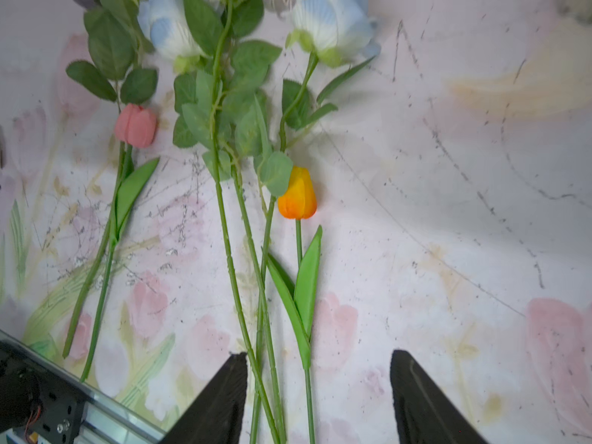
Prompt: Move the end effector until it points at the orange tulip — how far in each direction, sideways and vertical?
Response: left 0.018 m / up 0.009 m

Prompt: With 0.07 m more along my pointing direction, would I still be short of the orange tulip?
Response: yes

